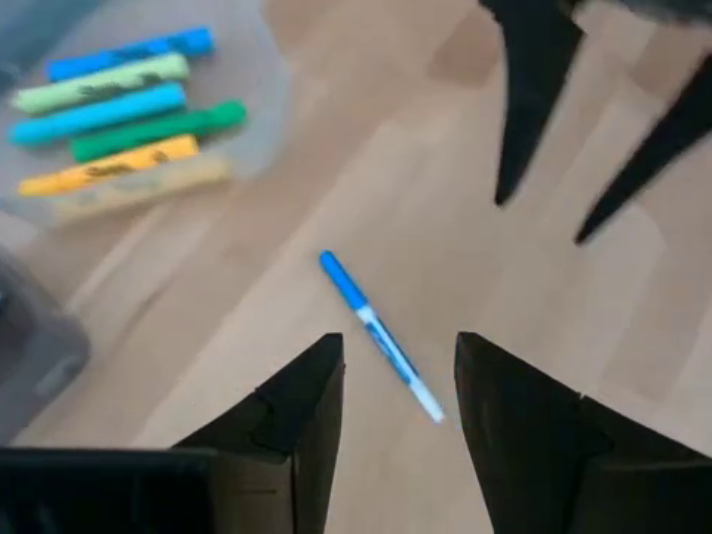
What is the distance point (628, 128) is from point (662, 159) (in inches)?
11.01

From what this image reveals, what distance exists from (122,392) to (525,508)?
0.297 meters

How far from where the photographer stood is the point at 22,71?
343 millimetres

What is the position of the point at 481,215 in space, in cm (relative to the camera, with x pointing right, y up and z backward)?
(9.4, 3.9, -36.6)

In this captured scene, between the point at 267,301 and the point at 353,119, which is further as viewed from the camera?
the point at 353,119

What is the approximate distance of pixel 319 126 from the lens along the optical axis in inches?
14.61

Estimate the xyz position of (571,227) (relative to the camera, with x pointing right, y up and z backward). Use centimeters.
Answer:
(16.5, 3.0, -37.2)

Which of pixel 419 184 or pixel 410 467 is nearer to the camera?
pixel 410 467

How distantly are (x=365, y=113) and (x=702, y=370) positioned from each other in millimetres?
315

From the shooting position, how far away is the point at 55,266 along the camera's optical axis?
1.051 feet

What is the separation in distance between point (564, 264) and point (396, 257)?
0.418 feet

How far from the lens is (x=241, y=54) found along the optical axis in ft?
1.239

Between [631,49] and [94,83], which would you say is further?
[631,49]

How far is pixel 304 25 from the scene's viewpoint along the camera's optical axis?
395 mm

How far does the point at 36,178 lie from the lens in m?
0.316

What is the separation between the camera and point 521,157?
0.192m

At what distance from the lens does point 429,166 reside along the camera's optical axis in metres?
0.372

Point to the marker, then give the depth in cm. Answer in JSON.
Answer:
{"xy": [380, 334], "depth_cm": 32.6}
